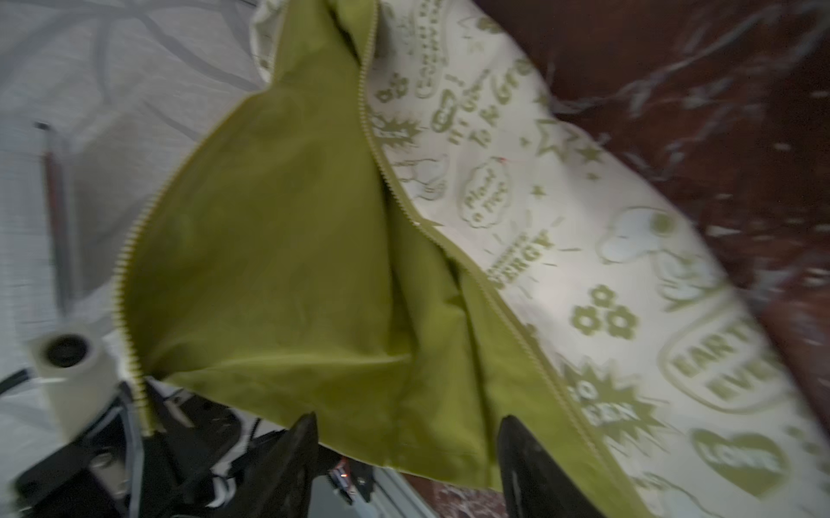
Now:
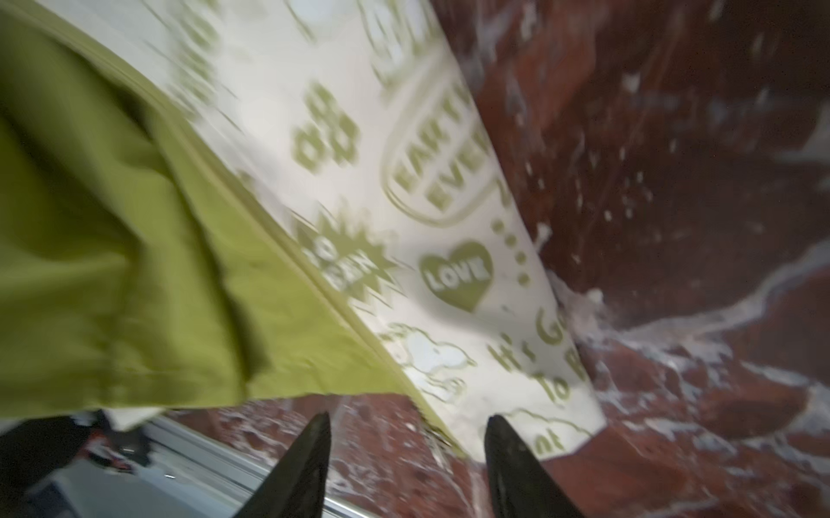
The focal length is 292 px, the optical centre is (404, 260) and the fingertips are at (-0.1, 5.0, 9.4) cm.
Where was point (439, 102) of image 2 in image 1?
[726, 325]
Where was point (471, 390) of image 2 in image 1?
out of view
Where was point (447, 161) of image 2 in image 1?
[732, 366]
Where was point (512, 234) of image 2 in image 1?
[813, 443]
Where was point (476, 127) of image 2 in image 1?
[765, 349]
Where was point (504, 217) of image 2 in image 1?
[801, 425]
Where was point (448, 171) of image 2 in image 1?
[732, 373]
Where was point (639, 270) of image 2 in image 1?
out of view
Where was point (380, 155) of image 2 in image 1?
[659, 343]
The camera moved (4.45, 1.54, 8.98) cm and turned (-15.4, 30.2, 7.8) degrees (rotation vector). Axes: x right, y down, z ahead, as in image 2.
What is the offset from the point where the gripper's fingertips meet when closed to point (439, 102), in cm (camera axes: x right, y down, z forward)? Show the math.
Match in image 1: (726, 325)
Lens distortion: small, but non-square pixels can throw off triangulation
Depth ≈ 8.7 cm
Right of the camera ≈ 1.1 cm
Down from the camera ≈ -4.4 cm
Offset = (right, down, depth) − fingertips = (1.1, -4.4, 8.7) − (-0.1, 5.0, 9.4) = (1.2, -9.4, -0.7) cm
Between the fingers? no
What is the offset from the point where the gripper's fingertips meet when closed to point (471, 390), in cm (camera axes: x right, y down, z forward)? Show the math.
Match in image 1: out of view, so can't triangulate
Depth ≈ 12.8 cm
Right of the camera ≈ 2.9 cm
Down from the camera ≈ 5.4 cm
Offset = (right, down, depth) − fingertips = (2.9, 5.4, 12.8) − (-0.1, 5.0, 9.4) = (3.0, 0.4, 3.4) cm
Between the fingers? no
